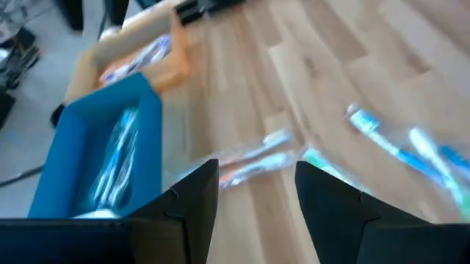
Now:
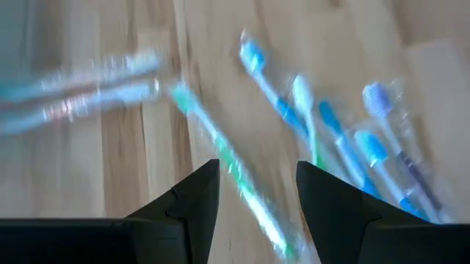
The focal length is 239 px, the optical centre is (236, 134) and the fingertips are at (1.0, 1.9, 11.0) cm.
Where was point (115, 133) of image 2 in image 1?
[262, 194]
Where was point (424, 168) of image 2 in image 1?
out of view
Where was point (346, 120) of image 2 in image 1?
out of view
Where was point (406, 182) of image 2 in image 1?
out of view
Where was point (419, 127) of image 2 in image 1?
out of view
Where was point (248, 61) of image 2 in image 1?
[361, 125]
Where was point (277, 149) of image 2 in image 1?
[413, 192]
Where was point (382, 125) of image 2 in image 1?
out of view
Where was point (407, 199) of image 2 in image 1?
out of view
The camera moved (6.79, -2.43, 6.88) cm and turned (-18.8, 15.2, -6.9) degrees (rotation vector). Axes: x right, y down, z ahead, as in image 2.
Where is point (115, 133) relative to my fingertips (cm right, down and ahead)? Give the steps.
In image 1: (262, 194)
Lens distortion: small
With the camera's turn undone = (262, 194) rotated by (18.8, -15.2, 6.9) degrees = (195, 113)
Shift in x = 195 - 115 = 80 px
Pixels from centre = 195 - 236 = -41 px
Depth = (focal length * move right - pixels from centre * move ahead) / shift = (239 * 6.79 - (-41) * 6.88) / 80 = (1622.81 - (-282.08)) / 80 = 1904.89 / 80 = 23.8 cm
Right of the camera = (x - centre x) * depth / focal length = (115 - 236) * 23.8 / 239 = -12.0 cm
Down from the camera = (y - centre y) * depth / focal length = (133 - 134) * 23.8 / 239 = -0.1 cm
Offset = (right, down, depth) - fingertips = (-12.0, -0.1, 23.8) - (1.0, 1.9, 11.0) = (-13.0, -2.0, 12.8) cm
Between the fingers? no
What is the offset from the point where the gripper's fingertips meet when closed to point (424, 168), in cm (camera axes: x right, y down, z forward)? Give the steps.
In image 1: out of view, so can't triangulate
Depth ~ 19.6 cm
Right of the camera ~ 15.7 cm
Down from the camera ~ 2.9 cm
Offset = (right, down, depth) - fingertips = (15.7, 2.9, 19.6) - (1.0, 1.9, 11.0) = (14.7, 1.0, 8.6) cm
Between the fingers? no
